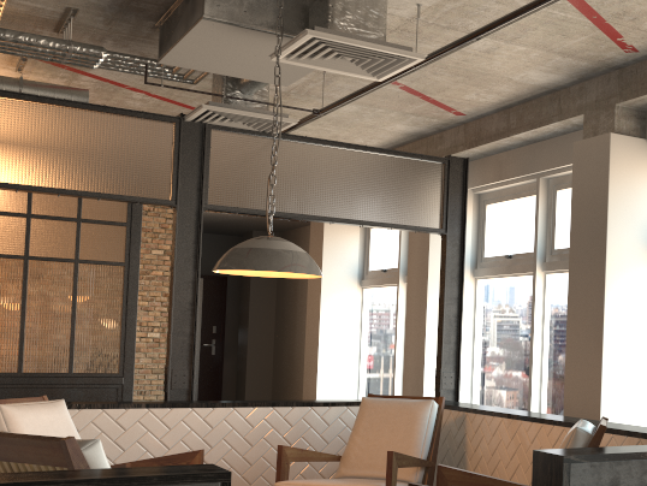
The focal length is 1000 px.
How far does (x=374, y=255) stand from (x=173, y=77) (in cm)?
484

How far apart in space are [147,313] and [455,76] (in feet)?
20.0

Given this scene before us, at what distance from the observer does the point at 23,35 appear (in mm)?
6717

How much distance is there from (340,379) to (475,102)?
4671mm

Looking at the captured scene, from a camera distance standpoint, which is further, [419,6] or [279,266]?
[419,6]

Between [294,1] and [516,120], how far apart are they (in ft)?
8.30

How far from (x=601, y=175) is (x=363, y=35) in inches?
77.0

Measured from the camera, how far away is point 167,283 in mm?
12395

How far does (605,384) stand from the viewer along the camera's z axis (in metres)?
6.33

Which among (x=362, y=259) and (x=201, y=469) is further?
(x=362, y=259)

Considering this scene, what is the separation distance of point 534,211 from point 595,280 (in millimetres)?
1962

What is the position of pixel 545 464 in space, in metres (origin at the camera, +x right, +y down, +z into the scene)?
(0.82, 0.86, 3.84)

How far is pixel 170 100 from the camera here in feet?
29.4

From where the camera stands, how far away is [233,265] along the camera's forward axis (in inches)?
202

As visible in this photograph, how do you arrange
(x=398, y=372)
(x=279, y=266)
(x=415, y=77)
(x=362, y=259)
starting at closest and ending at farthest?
(x=279, y=266) → (x=415, y=77) → (x=398, y=372) → (x=362, y=259)

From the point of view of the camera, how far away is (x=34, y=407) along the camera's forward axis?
575cm

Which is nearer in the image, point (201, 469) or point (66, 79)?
point (201, 469)

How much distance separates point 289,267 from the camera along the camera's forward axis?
5106mm

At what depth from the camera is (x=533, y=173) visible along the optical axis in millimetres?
8070

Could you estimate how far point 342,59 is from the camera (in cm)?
565

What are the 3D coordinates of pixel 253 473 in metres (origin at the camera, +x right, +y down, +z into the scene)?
(-0.43, 1.48, 6.88)

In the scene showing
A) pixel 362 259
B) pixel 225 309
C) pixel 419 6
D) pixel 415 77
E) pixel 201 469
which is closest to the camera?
pixel 201 469

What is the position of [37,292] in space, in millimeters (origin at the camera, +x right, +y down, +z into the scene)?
(-1927, 386, 8374)
